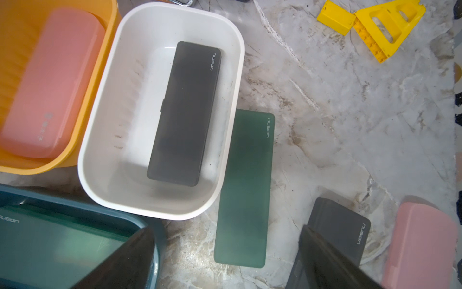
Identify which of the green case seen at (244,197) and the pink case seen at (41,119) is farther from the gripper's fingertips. the pink case
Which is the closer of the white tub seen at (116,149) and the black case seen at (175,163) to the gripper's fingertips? the black case
